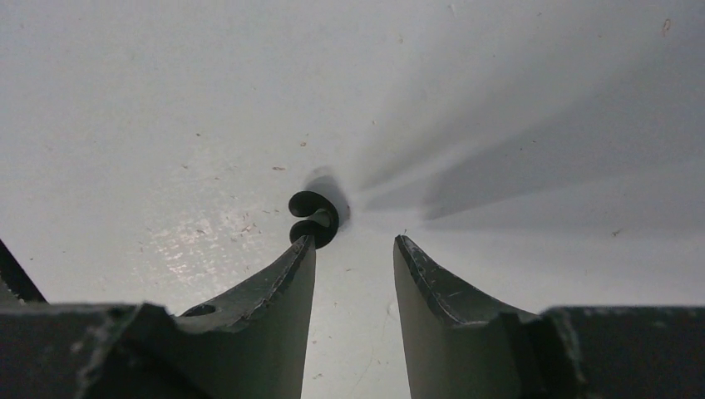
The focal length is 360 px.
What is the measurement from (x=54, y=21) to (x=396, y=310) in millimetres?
210

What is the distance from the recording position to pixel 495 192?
0.468ft

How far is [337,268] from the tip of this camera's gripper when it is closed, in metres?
0.032

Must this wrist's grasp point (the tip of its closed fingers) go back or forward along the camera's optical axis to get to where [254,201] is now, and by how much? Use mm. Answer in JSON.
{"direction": "forward", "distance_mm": 24}

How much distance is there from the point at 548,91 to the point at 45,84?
0.231 metres

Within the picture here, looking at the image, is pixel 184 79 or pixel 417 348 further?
pixel 184 79

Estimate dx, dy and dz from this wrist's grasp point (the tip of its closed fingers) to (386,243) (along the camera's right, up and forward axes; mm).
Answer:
(15, -3, 15)

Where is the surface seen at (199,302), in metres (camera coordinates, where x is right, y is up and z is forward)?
(-0.093, -0.060, 0.211)

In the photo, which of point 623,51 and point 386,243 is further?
point 386,243

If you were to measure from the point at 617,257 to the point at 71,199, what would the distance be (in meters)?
0.278

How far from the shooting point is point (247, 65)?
5.82 inches

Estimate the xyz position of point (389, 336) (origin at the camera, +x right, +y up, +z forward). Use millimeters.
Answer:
(18, -70, 185)

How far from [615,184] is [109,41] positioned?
21.9 centimetres

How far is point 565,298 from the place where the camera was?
0.500ft

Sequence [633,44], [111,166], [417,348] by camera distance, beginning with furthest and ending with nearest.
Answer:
[111,166] → [633,44] → [417,348]

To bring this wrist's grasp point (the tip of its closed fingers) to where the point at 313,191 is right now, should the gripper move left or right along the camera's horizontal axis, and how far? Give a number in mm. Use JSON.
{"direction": "left", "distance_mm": 19}

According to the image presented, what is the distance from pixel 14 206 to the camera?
0.725 ft

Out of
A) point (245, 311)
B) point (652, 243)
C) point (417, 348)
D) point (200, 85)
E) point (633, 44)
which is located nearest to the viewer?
point (245, 311)

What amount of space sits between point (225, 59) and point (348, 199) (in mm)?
79

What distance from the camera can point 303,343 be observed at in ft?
0.366

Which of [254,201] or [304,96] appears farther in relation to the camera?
[254,201]

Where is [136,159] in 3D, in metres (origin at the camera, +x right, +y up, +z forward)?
(-0.112, 0.021, 0.182)

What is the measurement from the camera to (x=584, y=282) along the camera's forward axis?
0.484 feet

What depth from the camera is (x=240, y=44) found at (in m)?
0.145

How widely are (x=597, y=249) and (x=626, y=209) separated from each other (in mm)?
19

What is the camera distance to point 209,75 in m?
0.154

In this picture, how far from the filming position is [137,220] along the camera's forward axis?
0.199 meters
